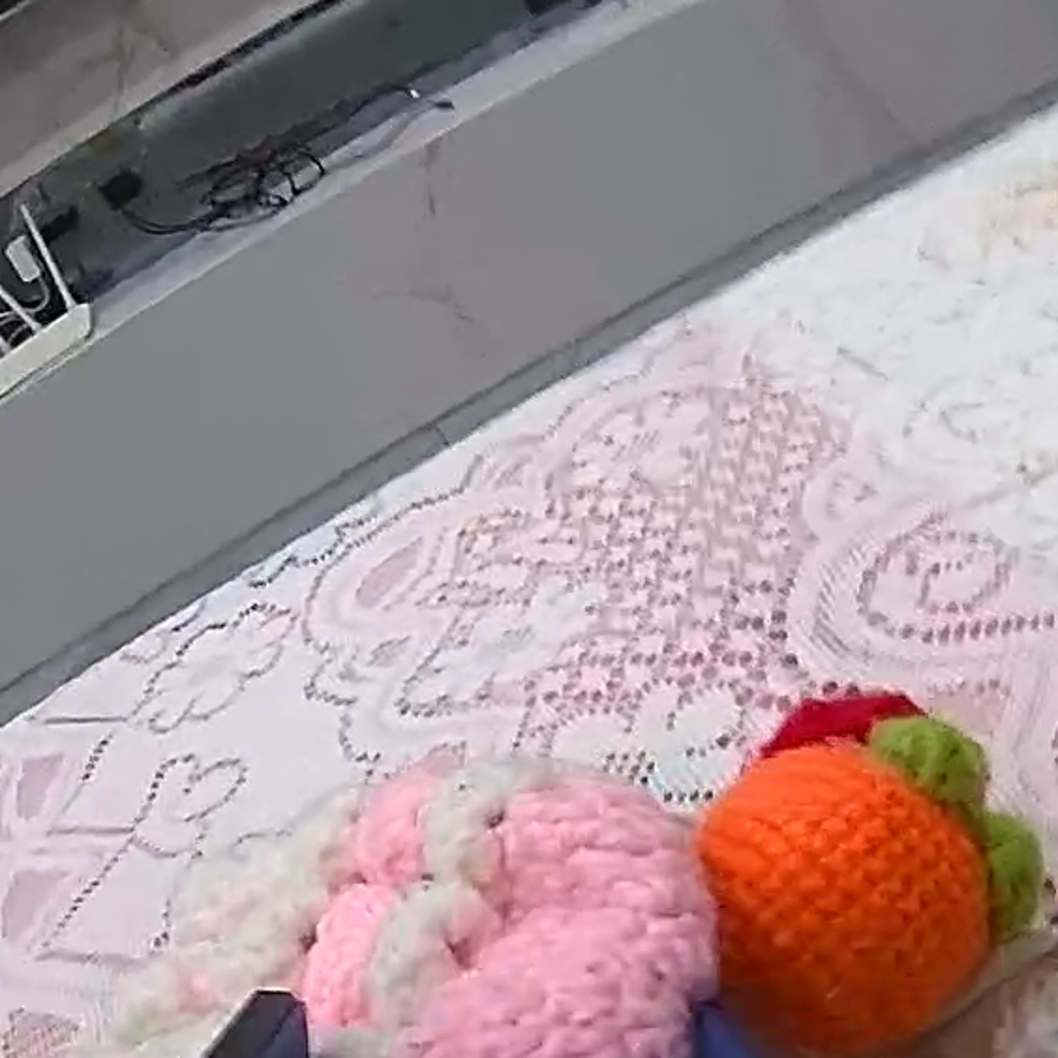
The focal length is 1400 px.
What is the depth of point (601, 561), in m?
0.362
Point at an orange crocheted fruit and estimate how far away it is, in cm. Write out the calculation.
Position in the image: (850, 890)
Edges: (823, 744), (873, 1050)
Span in pixels = sqrt((873 - 823)**2 + (1050 - 744)**2) = 310 px
True span ~ 4.0 cm
Distance from the camera = focal length * true span / span in pixels = 1400 * 4.0 / 310 = 18.1 cm
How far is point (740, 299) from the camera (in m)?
0.456
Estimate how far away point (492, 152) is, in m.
1.484
